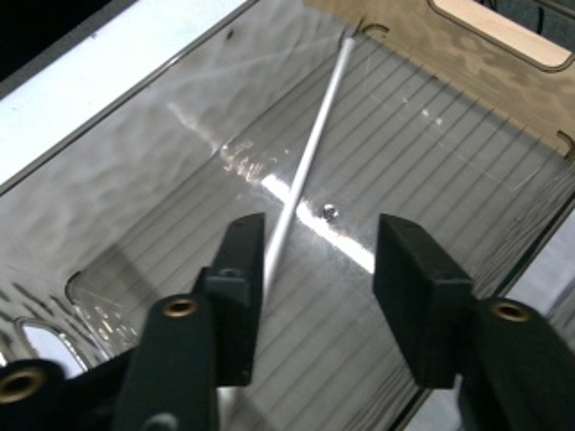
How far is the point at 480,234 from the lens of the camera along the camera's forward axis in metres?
0.203

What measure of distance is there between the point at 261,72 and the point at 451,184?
12.1 centimetres

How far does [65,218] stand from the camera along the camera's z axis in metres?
0.176

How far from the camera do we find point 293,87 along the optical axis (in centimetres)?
24.7

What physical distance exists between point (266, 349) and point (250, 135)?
0.402ft

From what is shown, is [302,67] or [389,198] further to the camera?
[302,67]

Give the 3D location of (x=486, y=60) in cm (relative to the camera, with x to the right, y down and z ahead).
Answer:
(11.5, -9.0, 22.6)

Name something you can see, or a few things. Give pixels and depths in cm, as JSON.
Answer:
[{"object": "white stick", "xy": [306, 162], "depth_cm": 22.5}, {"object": "bin", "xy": [79, 153], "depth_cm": 15.9}]

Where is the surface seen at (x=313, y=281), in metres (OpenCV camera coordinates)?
(0.013, 0.033, 0.199)

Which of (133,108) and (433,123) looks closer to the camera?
(133,108)

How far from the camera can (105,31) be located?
0.911 feet

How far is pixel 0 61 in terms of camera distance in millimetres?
272

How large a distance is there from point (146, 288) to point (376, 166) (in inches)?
5.58

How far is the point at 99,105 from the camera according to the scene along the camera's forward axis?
25.4 centimetres

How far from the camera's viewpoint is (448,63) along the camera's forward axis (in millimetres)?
242

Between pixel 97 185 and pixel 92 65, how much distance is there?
0.440 feet

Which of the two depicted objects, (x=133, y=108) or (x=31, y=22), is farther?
(x=31, y=22)

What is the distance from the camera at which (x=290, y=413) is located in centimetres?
17.6
